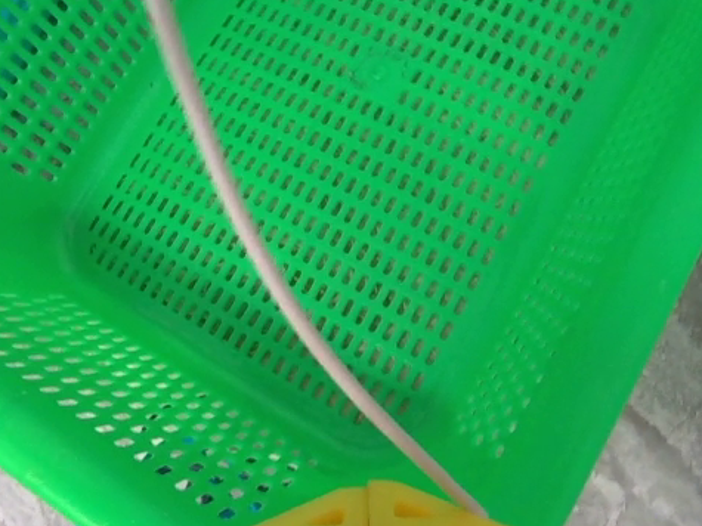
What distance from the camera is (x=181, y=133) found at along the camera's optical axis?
0.276 metres

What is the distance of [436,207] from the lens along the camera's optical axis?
0.797 feet

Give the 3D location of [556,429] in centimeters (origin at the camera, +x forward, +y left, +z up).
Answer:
(12.9, -4.7, -3.8)

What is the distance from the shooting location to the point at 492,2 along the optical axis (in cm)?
26.7

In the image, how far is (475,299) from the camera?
23.1 centimetres

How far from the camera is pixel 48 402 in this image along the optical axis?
0.158 meters

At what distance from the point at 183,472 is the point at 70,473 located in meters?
0.030

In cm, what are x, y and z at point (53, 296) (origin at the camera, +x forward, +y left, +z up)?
(24.1, 12.4, -1.4)

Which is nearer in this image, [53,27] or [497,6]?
[53,27]

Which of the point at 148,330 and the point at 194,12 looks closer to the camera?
the point at 148,330

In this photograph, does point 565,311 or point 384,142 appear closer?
point 565,311

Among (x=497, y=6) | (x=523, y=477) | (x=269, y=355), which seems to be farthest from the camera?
(x=497, y=6)

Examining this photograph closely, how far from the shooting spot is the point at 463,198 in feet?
0.795

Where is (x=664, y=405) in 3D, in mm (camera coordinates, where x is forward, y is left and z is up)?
(214, -120, -54)

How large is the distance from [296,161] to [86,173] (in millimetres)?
99

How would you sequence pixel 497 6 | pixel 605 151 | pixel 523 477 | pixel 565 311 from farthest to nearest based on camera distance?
1. pixel 497 6
2. pixel 605 151
3. pixel 565 311
4. pixel 523 477

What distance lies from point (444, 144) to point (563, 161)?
0.166ft

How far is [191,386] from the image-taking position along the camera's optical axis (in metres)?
0.224

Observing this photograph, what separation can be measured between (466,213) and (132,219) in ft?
0.493

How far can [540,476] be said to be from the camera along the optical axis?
12.6cm

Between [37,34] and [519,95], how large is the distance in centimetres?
20.0

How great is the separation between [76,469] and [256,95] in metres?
0.184

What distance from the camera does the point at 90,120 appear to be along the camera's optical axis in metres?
0.268
